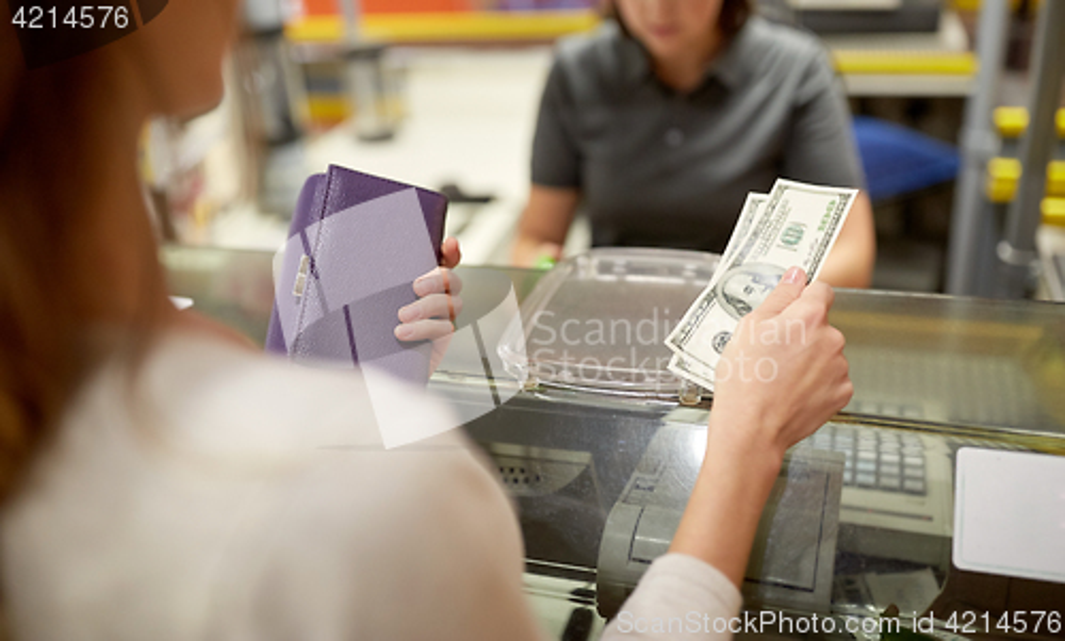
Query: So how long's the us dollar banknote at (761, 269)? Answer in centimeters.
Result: 17.0 cm
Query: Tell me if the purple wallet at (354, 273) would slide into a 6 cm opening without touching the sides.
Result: no
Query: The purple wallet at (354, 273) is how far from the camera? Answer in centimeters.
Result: 82.2 cm
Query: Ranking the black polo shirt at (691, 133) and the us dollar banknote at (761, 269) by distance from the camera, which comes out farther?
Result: the black polo shirt
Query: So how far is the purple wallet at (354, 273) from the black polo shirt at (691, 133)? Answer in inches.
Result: 24.6 in
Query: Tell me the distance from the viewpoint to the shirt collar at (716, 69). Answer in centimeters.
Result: 131.1 cm
